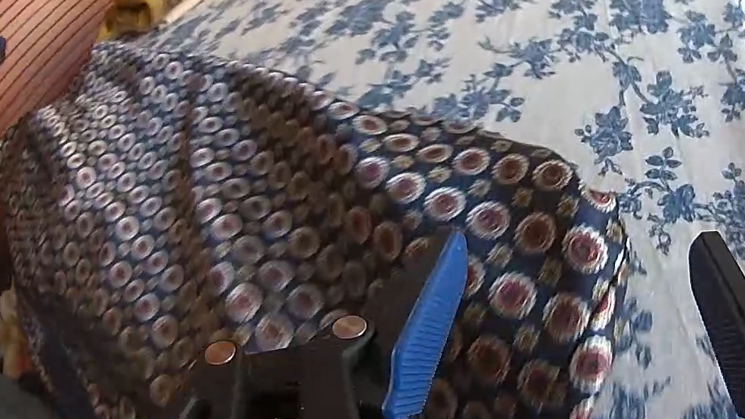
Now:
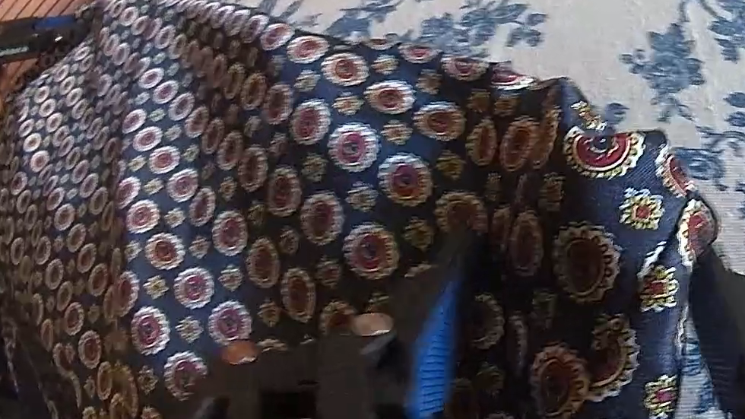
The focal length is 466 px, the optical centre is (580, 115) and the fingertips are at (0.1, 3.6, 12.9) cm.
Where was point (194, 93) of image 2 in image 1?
[256, 141]
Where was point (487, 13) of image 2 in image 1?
[481, 95]
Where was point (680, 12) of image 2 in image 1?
[619, 98]
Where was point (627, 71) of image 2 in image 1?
[579, 141]
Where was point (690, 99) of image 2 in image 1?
[621, 160]
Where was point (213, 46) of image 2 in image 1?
[269, 104]
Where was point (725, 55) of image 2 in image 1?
[649, 129]
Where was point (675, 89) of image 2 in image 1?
[611, 153]
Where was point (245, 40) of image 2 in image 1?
[296, 101]
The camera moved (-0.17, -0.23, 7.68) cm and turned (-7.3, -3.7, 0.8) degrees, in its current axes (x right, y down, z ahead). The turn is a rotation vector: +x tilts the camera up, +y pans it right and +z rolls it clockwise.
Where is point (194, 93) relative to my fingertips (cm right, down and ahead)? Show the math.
Match in image 1: (256, 141)
Lens distortion: too large to triangulate
Depth ≈ 14.7 cm
Right of the camera ≈ -16.4 cm
Down from the camera ≈ -0.9 cm
Offset = (right, down, depth) − fingertips = (-16.4, -0.9, 14.7) − (0.1, 3.6, 12.9) = (-16.5, -4.5, 1.8) cm
Between the fingers? no
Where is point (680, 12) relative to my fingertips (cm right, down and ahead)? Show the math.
Match in image 1: (619, 98)
Lens distortion: too large to triangulate
Depth ≈ 18.2 cm
Right of the camera = (x − centre x) × depth / focal length = (680 − 580) × 18.2 / 466 = 3.9 cm
Down from the camera = (y − centre y) × depth / focal length = (12 − 115) × 18.2 / 466 = -4.0 cm
Offset = (right, down, depth) − fingertips = (3.9, -4.0, 18.2) − (0.1, 3.6, 12.9) = (3.8, -7.6, 5.3) cm
Between the fingers? no
